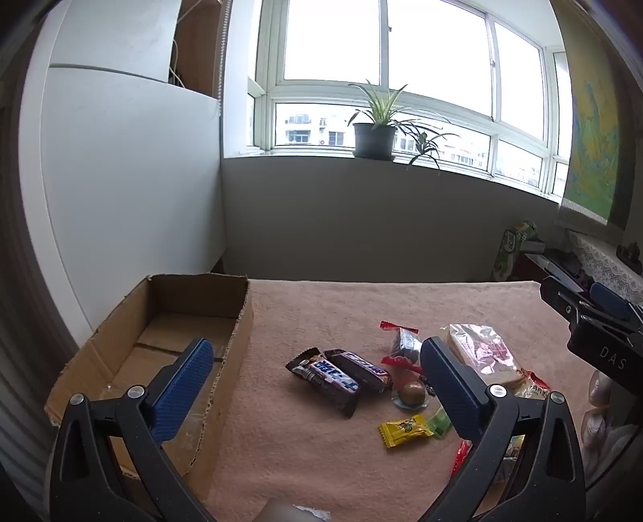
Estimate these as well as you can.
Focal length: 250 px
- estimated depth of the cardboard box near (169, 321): 0.300m
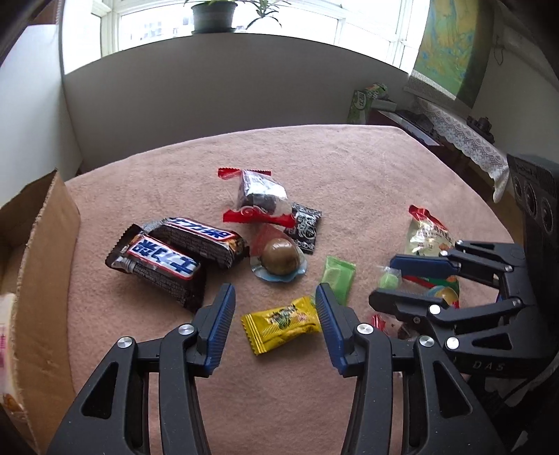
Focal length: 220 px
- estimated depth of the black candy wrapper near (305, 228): 0.176m
